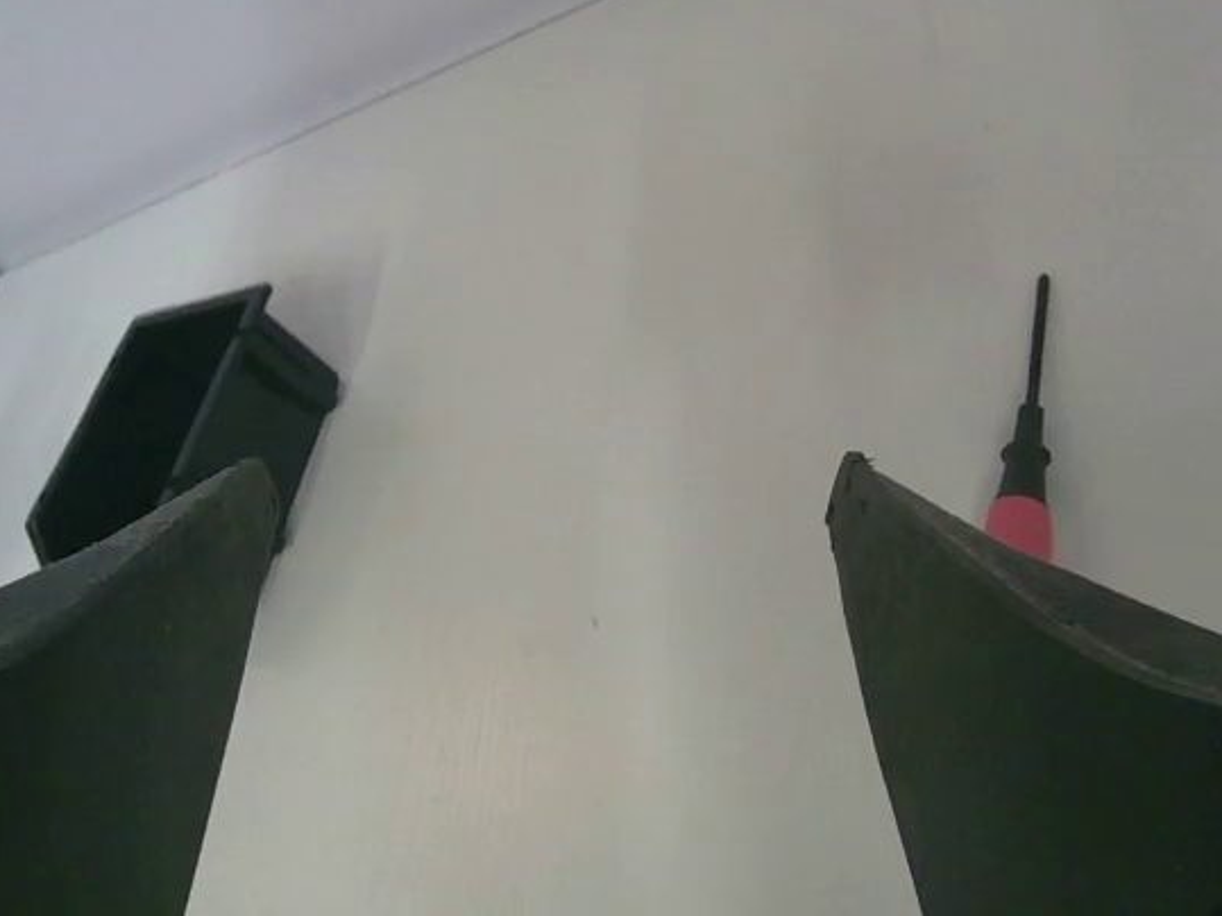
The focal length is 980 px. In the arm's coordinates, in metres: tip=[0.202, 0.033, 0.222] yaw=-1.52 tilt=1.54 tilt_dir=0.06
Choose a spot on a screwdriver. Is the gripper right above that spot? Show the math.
Screwdriver: at (1023, 506)
Where the gripper would land: (911, 786)
Gap right in the image ≈ 0.055 m
Gap up in the image ≈ 0.076 m
Image right, in the arm's axes = (cos(yaw), sin(yaw)) = (cos(-1.52), sin(-1.52)) = (0.051, -0.999)
Image up, in the arm's axes = (-sin(yaw), cos(yaw)) = (0.999, 0.051)
Move = gap right × image right + gap up × image up = 0.055 × (0.051, -0.999) + 0.076 × (0.999, 0.051) = (0.079, -0.051) m
Goal = tip + move = (0.202, 0.033) + (0.079, -0.051) = (0.281, -0.018) m
Distance to move = √(0.079² + (-0.051)²) = 0.094 m
Lined up (within 0.02 m)? 0.094 ≥ 0.02, so no
